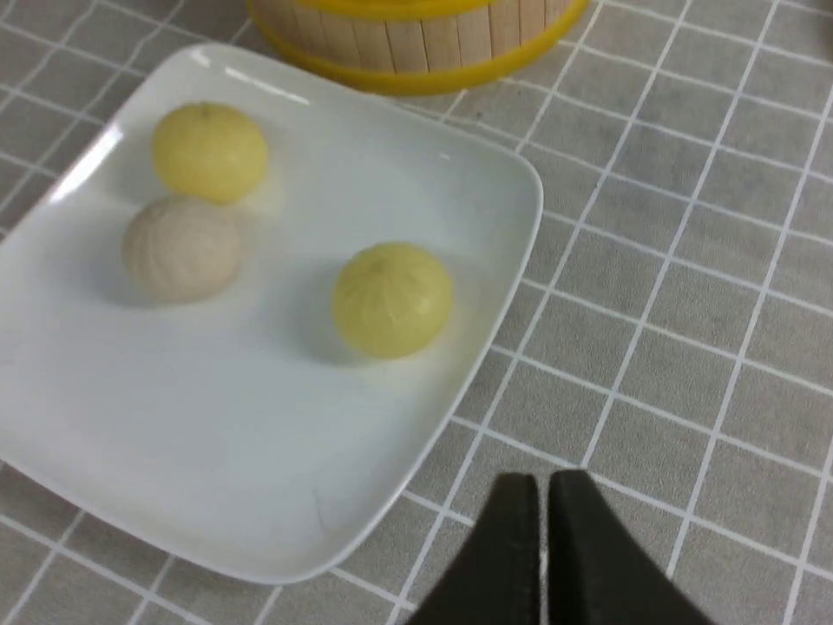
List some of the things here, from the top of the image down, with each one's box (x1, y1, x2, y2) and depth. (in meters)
1. yellow-green round fruit: [152, 102, 267, 204], 0.390 m
2. beige round fruit: [121, 196, 245, 303], 0.369 m
3. yellow-green round fruit: [331, 242, 453, 359], 0.345 m

